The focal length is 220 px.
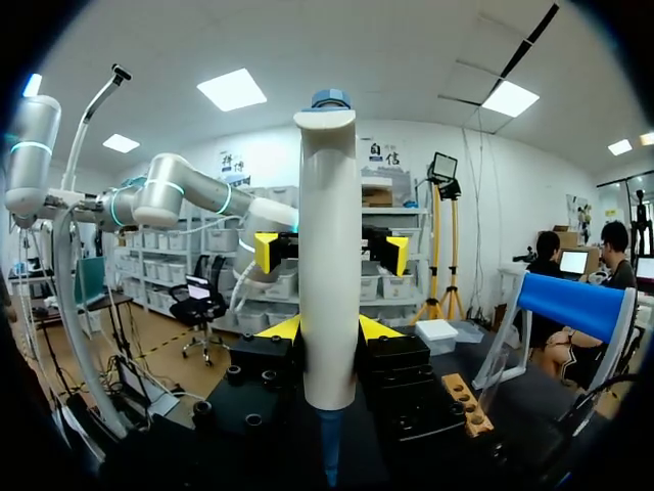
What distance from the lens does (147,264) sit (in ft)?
7.370

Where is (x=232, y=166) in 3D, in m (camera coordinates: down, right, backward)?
(-0.995, -1.355, -2.629)

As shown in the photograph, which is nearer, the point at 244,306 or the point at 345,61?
the point at 345,61

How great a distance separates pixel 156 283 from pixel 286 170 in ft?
8.449

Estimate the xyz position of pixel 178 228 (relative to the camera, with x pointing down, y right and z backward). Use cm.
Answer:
(-13.4, -202.4, -233.8)

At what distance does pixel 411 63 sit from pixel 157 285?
4138 mm

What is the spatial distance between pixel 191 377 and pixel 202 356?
375 mm

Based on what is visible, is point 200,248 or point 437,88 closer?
point 437,88

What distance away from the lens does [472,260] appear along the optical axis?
88.90 inches

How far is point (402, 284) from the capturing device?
184.5 centimetres

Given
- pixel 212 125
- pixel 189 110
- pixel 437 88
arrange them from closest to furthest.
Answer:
pixel 437 88, pixel 189 110, pixel 212 125

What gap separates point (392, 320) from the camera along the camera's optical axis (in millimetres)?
2019

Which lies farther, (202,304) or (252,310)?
(252,310)

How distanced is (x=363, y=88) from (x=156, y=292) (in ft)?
11.995

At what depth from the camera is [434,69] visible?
134.2 cm

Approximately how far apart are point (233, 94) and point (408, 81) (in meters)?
1.797

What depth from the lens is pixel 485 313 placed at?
2.201 meters

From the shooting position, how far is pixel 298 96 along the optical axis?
197.6 centimetres

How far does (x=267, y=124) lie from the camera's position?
8.260ft

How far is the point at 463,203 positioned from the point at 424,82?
149.7 centimetres

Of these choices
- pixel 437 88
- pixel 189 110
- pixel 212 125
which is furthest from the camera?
pixel 212 125

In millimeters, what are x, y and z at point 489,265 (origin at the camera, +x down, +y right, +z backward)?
(346, 2056, -2227)

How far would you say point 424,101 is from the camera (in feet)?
6.283
